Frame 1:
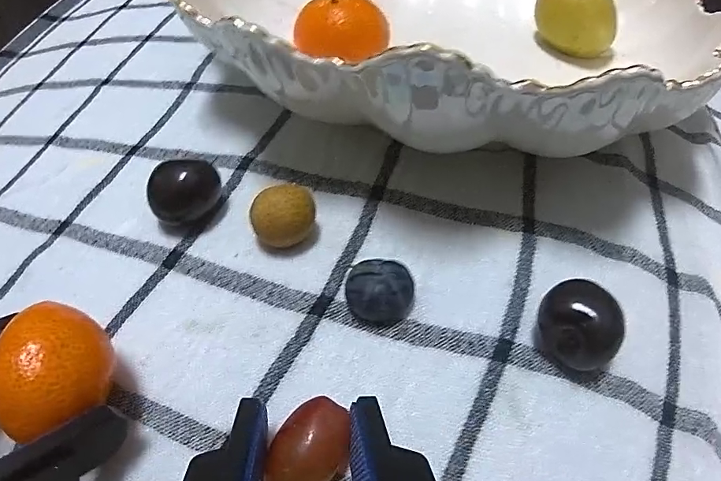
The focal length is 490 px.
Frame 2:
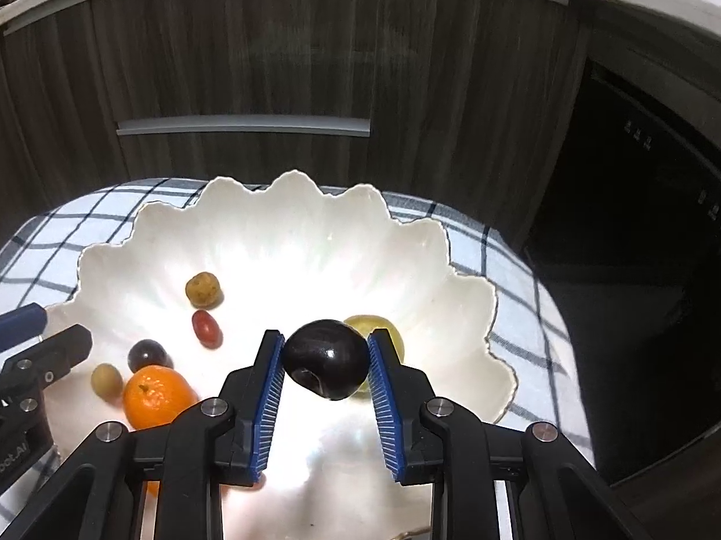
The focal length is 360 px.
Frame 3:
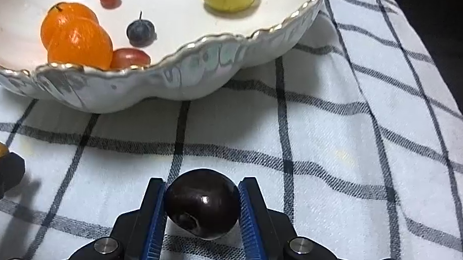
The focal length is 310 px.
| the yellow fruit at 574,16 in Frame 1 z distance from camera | 7.6 inches |
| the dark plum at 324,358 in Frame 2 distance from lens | 4.1 inches |
